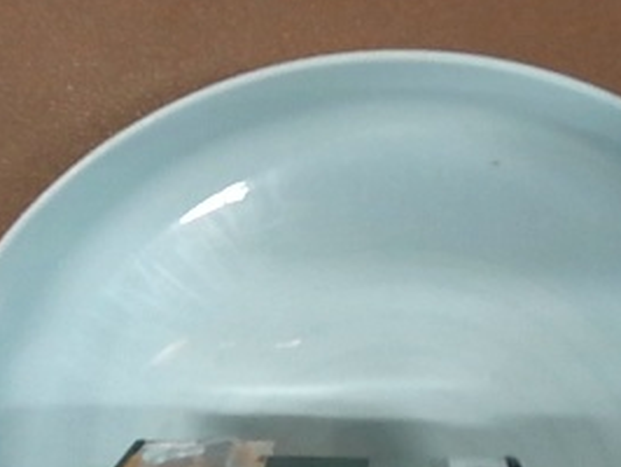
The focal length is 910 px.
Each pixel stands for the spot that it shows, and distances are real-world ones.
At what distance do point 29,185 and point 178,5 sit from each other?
0.047 metres

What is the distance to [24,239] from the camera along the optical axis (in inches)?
6.64

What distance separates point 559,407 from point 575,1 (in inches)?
3.09

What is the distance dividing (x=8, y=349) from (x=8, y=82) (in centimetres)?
5.3

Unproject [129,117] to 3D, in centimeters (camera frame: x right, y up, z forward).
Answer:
(-3.6, 2.3, 18.3)

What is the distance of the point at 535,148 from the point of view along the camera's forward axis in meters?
0.164

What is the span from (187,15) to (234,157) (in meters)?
0.032

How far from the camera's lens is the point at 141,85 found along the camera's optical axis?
0.599ft

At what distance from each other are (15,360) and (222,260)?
0.145 ft

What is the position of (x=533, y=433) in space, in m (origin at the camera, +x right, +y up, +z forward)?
(0.043, -0.039, 0.173)

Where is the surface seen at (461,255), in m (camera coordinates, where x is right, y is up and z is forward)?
(0.029, -0.004, 0.171)

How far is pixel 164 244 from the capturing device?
0.581 ft

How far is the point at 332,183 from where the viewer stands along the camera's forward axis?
172 mm

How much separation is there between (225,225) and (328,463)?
2.06 inches

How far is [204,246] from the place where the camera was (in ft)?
0.581

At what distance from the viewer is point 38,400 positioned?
0.181m

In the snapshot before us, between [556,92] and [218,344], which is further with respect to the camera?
[218,344]

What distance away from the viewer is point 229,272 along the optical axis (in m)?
0.178

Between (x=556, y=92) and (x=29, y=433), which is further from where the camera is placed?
(x=29, y=433)

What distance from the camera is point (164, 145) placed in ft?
0.547
